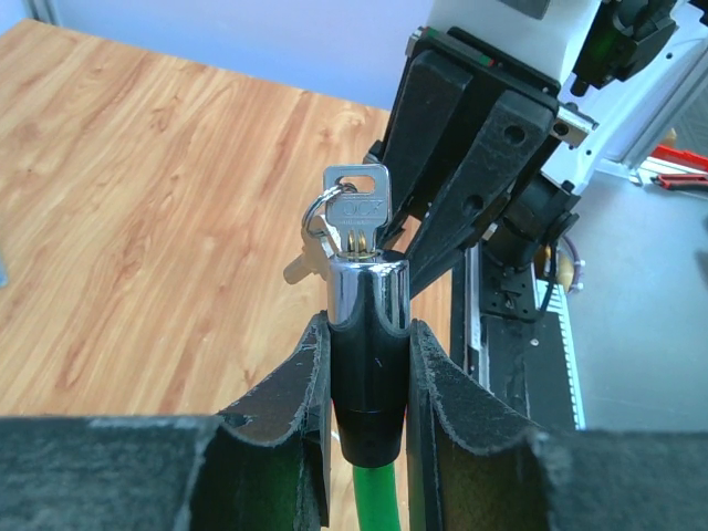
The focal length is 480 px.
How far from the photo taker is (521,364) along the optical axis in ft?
1.748

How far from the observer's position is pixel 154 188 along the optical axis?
1.977 feet

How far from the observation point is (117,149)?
0.633 meters

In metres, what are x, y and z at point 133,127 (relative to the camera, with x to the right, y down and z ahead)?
(-0.298, -0.187, 0.664)

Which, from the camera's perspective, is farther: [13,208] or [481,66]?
[13,208]

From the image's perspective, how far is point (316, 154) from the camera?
0.696 meters

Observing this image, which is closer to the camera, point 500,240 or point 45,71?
point 500,240

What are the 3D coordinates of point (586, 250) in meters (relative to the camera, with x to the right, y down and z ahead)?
(0.336, -0.022, 0.670)

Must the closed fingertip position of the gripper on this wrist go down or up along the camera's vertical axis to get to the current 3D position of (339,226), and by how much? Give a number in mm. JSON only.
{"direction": "up", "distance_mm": 29}

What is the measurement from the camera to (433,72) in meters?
0.172

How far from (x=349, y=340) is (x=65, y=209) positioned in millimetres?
553

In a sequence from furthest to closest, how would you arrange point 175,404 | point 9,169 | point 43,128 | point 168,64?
point 168,64, point 43,128, point 9,169, point 175,404

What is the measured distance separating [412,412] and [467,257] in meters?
0.521

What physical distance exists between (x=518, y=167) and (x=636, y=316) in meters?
0.540

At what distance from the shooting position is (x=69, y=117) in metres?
0.654

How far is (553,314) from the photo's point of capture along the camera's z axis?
58.5 cm

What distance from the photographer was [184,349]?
0.482m

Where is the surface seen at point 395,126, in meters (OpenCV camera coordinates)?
(0.017, -0.055, 0.190)

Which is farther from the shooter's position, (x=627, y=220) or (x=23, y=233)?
(x=627, y=220)

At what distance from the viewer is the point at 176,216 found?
1.910 ft

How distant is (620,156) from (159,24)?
803 millimetres

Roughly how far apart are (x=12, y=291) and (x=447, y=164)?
48.1 centimetres

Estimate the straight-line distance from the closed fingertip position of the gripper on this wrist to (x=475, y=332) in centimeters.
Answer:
42.9

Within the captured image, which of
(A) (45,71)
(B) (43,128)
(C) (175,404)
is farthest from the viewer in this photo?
(A) (45,71)

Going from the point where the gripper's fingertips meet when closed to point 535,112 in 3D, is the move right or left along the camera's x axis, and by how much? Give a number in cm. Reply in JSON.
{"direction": "right", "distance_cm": 5.9}

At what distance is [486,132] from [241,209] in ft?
1.546

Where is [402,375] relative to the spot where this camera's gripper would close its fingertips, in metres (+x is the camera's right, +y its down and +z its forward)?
(0.006, 0.011, -0.022)
